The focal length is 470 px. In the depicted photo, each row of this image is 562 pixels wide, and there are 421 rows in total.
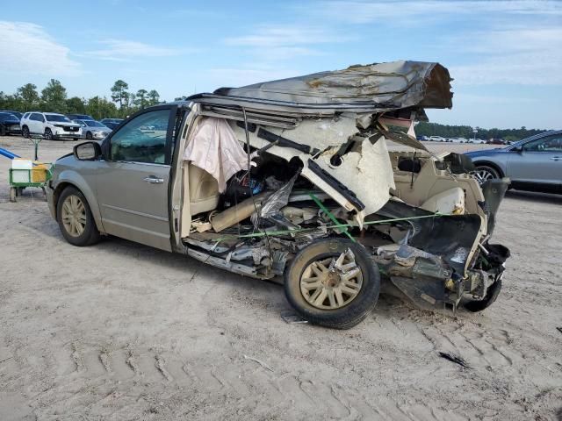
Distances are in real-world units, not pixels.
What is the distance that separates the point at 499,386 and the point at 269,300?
2.15 metres

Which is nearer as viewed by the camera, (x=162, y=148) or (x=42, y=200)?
(x=162, y=148)

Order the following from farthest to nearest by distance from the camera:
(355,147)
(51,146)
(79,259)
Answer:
(51,146) → (79,259) → (355,147)

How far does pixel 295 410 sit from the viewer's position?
2.88m

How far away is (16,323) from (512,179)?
11271 millimetres

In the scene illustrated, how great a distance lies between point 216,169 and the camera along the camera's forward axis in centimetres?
480

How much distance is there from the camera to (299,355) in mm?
3543

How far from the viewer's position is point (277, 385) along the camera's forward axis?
315cm

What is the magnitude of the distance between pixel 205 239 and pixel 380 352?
7.29 ft

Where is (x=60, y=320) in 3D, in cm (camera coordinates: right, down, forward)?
(-187, 93, 397)

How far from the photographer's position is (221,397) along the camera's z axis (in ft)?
9.82

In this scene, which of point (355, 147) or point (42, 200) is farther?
point (42, 200)

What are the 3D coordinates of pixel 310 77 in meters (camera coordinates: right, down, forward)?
(0.30, -1.36, 4.80)

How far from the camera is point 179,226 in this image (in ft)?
16.1

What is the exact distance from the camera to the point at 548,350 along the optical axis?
12.4 feet

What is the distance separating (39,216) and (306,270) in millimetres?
5514

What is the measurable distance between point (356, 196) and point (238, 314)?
5.03 feet

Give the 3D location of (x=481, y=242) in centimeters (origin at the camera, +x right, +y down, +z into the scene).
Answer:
(194, 31, 453)

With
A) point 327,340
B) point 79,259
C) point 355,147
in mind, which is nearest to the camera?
point 327,340

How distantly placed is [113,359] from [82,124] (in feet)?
101

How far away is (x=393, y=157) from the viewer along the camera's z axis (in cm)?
572

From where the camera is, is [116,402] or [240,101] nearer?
[116,402]

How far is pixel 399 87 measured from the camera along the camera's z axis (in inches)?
169
